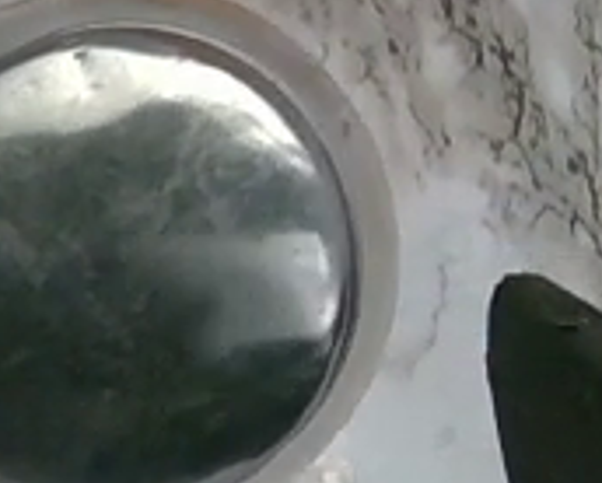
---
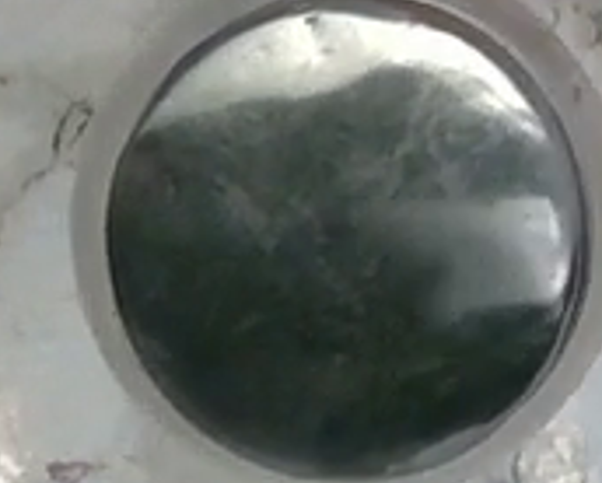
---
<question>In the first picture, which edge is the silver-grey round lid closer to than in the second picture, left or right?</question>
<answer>Left</answer>
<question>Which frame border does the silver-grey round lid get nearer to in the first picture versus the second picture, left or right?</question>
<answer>Left</answer>
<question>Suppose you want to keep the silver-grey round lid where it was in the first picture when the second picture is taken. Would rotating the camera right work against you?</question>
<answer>No</answer>
